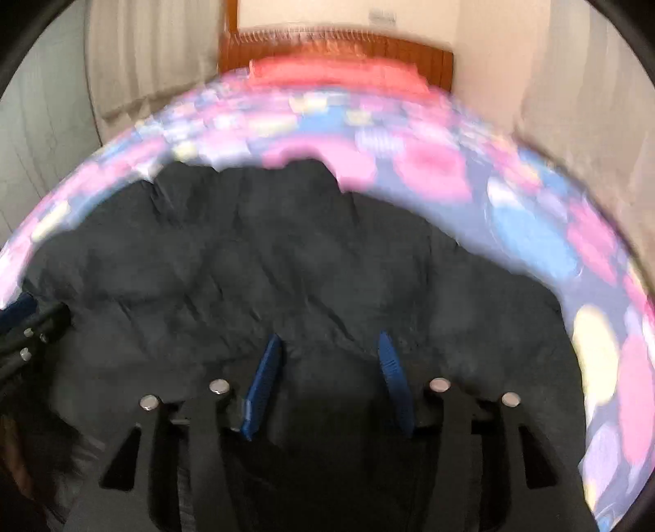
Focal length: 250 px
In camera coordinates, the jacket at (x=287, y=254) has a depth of 177 mm.
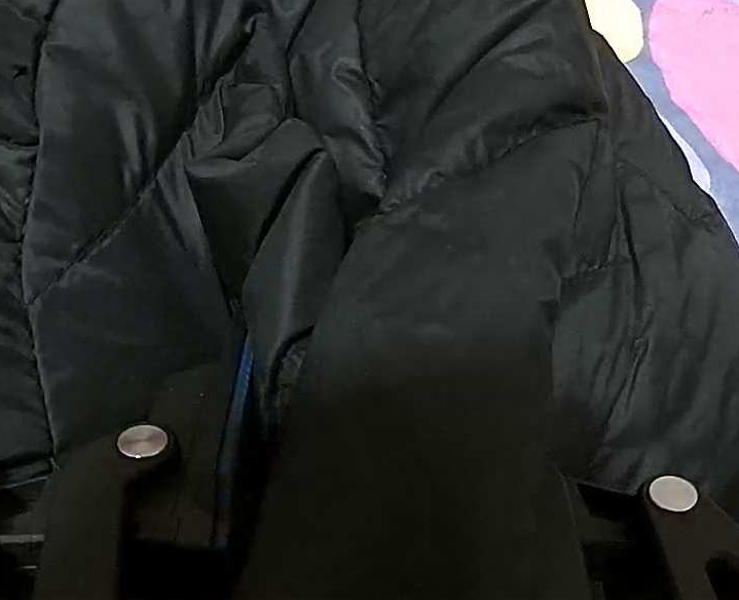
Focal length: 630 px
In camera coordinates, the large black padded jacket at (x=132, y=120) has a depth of 154 mm.
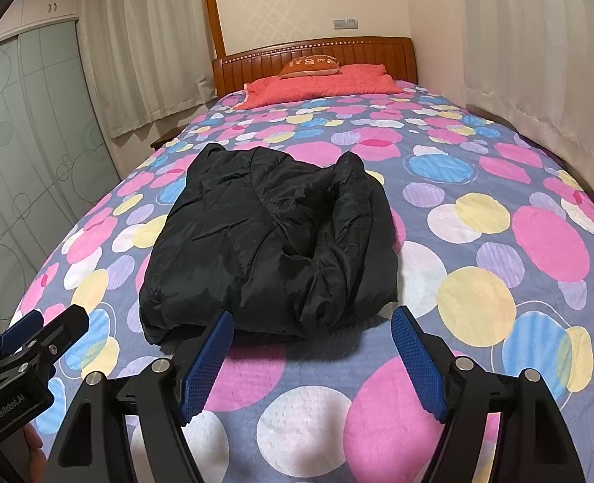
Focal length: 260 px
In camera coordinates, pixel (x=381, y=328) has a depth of 240 mm.
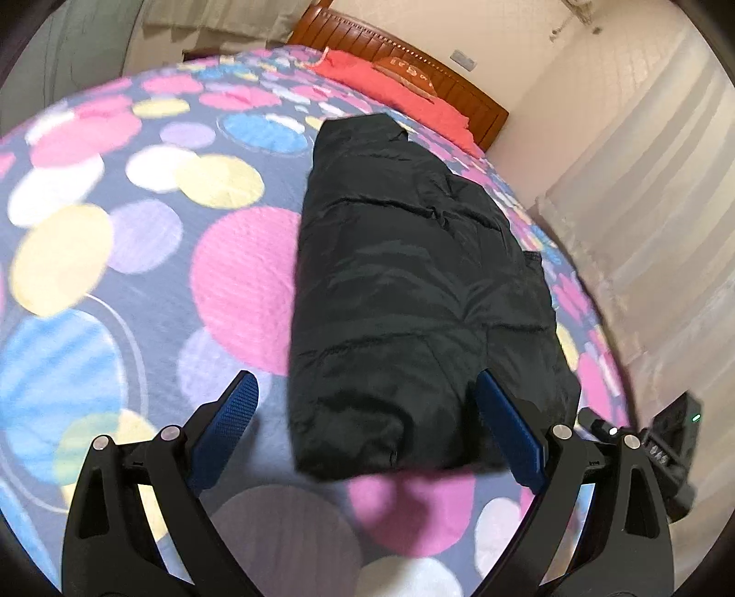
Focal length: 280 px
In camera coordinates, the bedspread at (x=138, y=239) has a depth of 155 mm.
